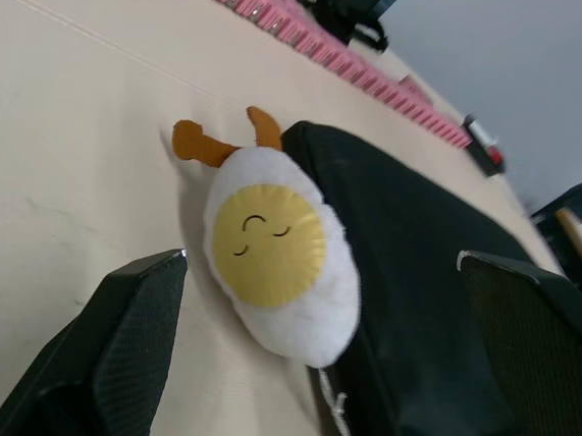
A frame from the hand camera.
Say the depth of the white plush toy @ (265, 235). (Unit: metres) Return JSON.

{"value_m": 0.148}

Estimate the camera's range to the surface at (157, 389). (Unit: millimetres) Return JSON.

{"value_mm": 79}

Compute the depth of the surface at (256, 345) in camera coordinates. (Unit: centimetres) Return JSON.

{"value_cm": 15.2}

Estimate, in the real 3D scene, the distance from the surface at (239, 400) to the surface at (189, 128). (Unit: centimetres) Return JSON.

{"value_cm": 11.6}

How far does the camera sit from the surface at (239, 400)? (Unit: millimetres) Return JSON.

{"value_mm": 135}

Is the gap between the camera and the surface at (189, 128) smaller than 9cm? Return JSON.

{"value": false}

